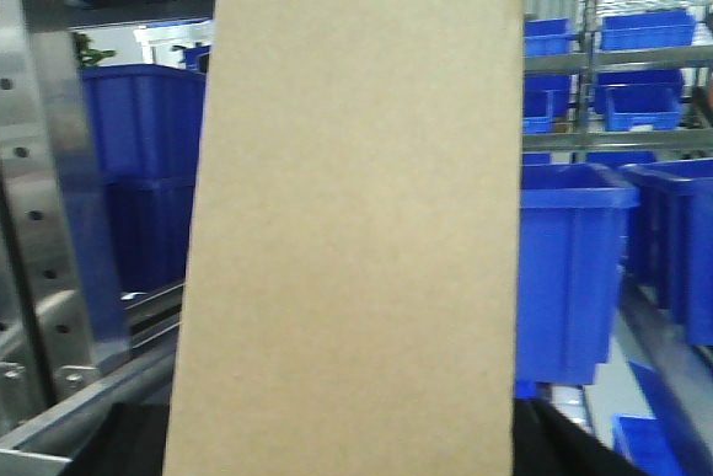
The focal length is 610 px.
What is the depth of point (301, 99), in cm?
8.8
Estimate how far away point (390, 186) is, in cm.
8.4
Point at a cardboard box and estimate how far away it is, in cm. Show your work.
Location: (350, 297)
Opposite edges: (185, 290), (515, 300)
Size in the image = sqrt((515 - 185)^2 + (300 - 290)^2) = 330 px
Real size ≈ 4.7 cm
Depth = focal length * real size / size in the image = 610 * 4.7 / 330 = 8.7 cm
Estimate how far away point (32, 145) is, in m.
0.449
